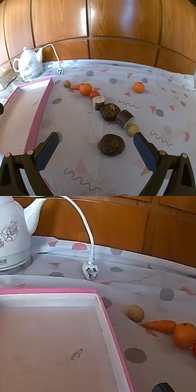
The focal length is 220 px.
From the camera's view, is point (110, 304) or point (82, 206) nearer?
point (110, 304)

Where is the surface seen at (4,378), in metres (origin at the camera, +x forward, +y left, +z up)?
(0.212, 0.102, -0.093)

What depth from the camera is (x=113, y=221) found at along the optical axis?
526 mm

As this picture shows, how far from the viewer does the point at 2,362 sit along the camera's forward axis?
0.754 ft

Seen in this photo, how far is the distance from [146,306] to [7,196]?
348mm

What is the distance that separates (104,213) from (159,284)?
0.215 meters

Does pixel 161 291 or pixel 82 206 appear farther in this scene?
pixel 82 206

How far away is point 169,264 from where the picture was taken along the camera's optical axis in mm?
537

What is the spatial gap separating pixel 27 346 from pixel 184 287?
0.374 m

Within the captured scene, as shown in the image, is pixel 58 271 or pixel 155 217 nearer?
pixel 58 271

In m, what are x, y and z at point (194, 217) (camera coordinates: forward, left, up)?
(0.496, -0.249, 0.196)

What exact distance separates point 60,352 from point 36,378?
0.156 ft

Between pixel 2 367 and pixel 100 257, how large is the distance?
371 millimetres

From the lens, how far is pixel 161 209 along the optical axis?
500 mm

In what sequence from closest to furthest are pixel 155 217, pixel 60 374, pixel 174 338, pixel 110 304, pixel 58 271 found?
pixel 60 374
pixel 174 338
pixel 110 304
pixel 58 271
pixel 155 217

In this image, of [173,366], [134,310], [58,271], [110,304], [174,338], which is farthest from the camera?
[58,271]

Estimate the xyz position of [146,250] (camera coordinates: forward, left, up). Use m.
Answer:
(0.553, -0.128, 0.114)

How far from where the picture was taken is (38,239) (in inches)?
21.07

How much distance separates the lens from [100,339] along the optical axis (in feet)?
0.957

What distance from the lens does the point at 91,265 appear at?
44.2 cm

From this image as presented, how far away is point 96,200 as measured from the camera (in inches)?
19.89

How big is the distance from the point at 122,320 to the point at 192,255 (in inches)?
13.04

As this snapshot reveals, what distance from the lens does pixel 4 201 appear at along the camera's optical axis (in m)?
0.385
